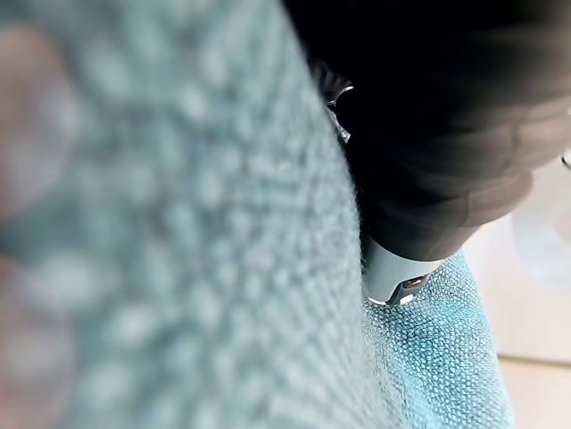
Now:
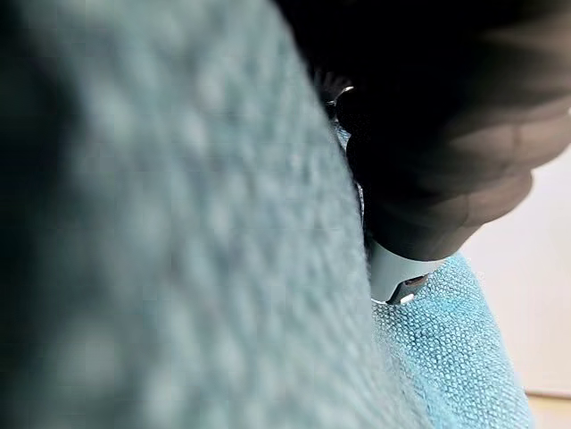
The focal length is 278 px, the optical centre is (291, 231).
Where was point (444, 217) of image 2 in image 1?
on the gripper
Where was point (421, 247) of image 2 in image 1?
on the gripper
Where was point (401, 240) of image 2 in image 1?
on the gripper
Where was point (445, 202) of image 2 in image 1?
on the gripper
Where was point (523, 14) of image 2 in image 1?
on the gripper
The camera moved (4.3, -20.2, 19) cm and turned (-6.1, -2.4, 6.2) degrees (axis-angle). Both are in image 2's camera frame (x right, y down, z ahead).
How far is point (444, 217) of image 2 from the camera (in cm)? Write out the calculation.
Same point in image 1: it moves with the camera, so can't triangulate
Depth by eye ≈ 6.6 cm
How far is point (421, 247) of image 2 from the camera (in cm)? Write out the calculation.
Same point in image 1: it moves with the camera, so can't triangulate
Depth by eye ≈ 7.7 cm
